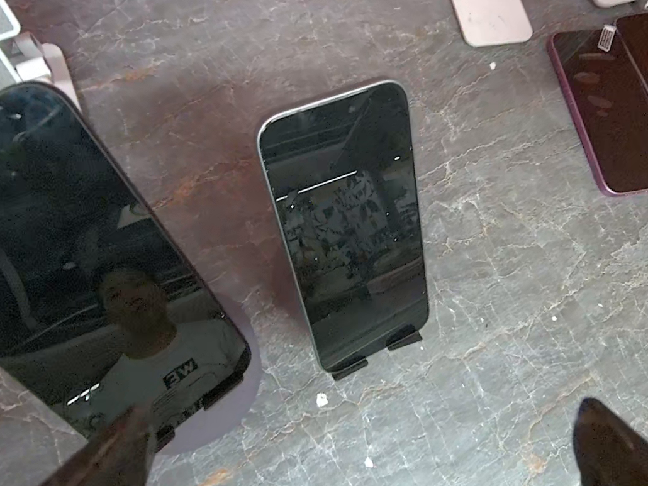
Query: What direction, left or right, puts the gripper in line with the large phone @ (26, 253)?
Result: left
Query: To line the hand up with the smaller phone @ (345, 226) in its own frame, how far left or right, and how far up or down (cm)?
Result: left by 0.9, then down by 2.1
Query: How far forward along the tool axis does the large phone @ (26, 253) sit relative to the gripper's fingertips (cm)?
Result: 6.0
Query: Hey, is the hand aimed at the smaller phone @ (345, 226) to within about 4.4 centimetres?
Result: yes
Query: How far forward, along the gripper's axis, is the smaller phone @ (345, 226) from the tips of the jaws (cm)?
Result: 11.0
